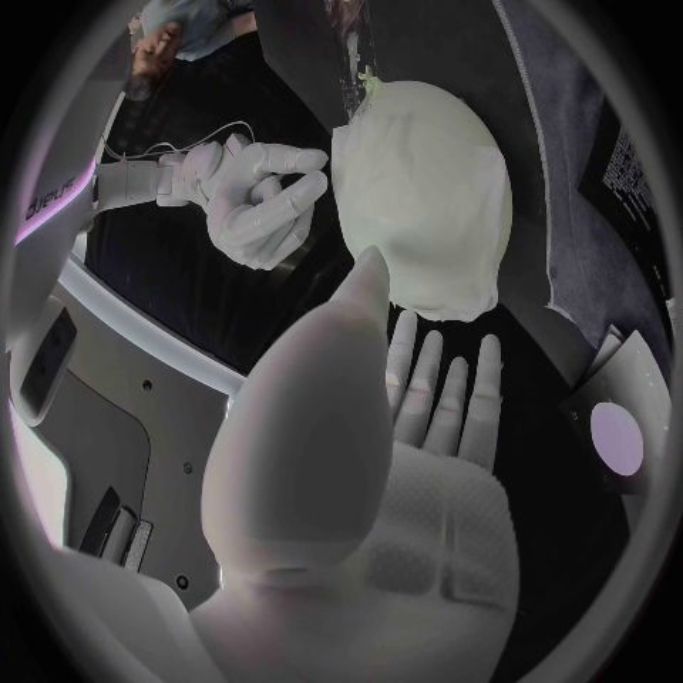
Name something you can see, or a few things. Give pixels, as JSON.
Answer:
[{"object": "white sheet mask", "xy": [427, 192]}]

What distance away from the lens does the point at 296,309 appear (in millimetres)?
1328

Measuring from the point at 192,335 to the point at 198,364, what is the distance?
0.598ft

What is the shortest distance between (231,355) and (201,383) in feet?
1.04

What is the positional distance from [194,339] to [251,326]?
17.61 inches

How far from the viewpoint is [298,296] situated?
129.7cm

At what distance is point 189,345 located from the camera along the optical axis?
3.639 ft

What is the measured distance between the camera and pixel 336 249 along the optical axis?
45.31 inches

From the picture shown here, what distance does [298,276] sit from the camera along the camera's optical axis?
1.23 metres

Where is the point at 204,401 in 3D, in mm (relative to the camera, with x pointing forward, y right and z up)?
(1076, -956, -323)

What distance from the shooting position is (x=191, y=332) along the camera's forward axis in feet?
3.64

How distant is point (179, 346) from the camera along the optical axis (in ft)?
3.32

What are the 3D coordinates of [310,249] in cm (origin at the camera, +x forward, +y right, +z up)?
(116.4, -22.0, 47.4)

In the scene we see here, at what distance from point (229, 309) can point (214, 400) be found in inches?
20.75

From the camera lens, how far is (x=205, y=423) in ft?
3.40
